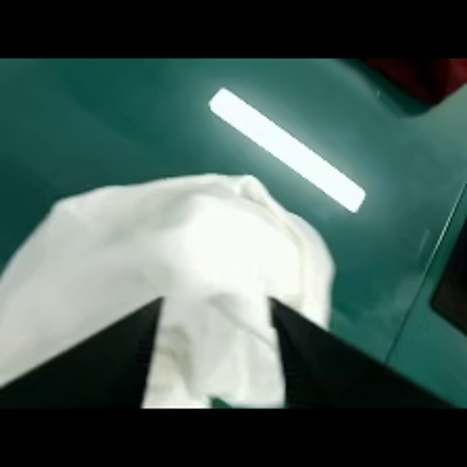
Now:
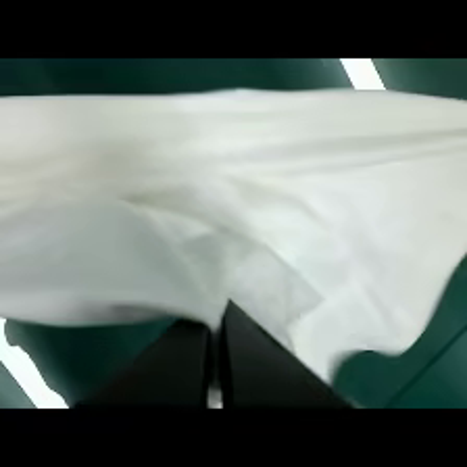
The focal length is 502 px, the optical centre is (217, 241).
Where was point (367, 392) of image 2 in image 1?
out of view
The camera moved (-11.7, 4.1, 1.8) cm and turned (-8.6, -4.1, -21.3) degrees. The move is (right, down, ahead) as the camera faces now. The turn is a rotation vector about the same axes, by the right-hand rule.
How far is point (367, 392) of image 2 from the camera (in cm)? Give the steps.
Same point in image 1: out of view, so can't triangulate
Depth by eye ≈ 50.0 cm
